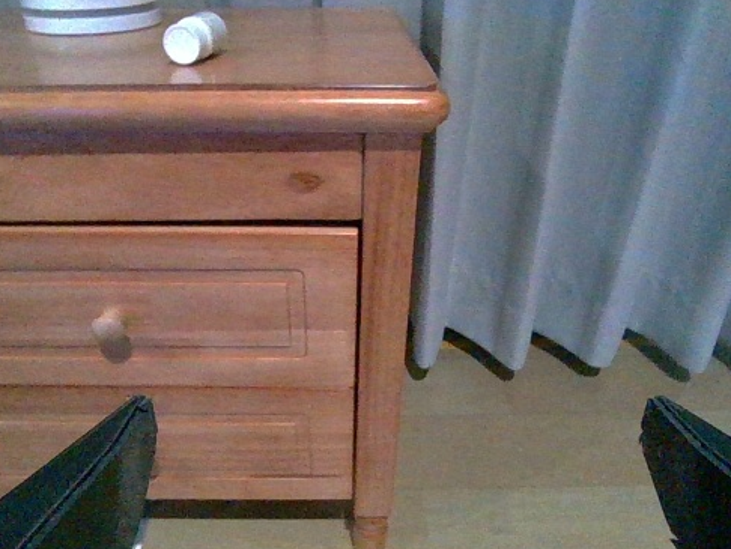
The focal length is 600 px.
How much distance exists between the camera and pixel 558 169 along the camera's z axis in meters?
0.762

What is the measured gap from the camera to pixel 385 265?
447 millimetres

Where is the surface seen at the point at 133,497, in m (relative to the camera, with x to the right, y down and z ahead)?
(-0.035, 0.034, 0.089)

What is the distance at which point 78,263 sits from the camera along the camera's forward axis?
43.1cm

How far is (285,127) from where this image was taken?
380 millimetres

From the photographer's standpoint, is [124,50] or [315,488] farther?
[315,488]

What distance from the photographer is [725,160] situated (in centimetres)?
79.2

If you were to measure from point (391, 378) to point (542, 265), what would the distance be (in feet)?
1.323

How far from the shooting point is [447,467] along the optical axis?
0.783m

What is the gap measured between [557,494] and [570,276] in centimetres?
31.2

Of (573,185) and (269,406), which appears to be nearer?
(269,406)

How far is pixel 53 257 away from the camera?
1.406ft

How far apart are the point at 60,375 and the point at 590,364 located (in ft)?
2.414

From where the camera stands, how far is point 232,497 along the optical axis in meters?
0.578

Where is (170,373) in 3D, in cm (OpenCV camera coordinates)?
(-16.1, 8.2, 48.7)

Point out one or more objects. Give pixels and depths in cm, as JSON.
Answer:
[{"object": "drawer", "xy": [112, 306], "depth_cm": 45.0}]

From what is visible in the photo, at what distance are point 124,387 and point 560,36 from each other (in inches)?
23.46

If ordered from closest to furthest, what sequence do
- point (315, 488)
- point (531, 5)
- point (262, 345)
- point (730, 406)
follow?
point (262, 345)
point (315, 488)
point (531, 5)
point (730, 406)
